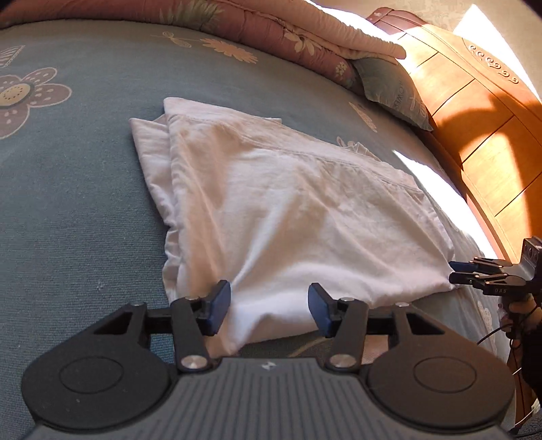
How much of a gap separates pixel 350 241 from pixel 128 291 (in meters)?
0.18

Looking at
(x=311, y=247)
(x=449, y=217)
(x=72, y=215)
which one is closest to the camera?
(x=72, y=215)

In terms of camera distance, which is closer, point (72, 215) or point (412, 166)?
point (72, 215)

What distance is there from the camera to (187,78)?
308mm

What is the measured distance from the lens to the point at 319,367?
2.34 inches

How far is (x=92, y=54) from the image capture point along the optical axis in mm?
251

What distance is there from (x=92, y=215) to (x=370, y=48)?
1002mm

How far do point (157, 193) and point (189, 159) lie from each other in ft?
0.13

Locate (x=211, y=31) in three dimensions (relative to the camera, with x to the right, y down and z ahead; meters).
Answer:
(-0.155, -0.543, 0.525)

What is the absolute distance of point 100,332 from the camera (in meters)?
0.07

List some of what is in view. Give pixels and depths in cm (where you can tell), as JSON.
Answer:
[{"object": "blue-grey bed sheet", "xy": [84, 202], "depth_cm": 14.4}, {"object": "white shirt", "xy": [288, 210], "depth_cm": 20.1}, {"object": "wooden headboard", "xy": [474, 118]}]

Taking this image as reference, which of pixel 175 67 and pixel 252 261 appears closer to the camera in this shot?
pixel 252 261

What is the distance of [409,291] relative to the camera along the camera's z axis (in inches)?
8.89

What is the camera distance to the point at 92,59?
24.3 cm

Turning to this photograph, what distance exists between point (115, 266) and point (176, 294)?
0.144 feet

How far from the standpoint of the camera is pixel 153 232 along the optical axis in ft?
0.52

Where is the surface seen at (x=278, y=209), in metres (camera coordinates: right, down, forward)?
(0.008, -0.015, 0.198)

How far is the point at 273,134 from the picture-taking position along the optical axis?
0.924 ft
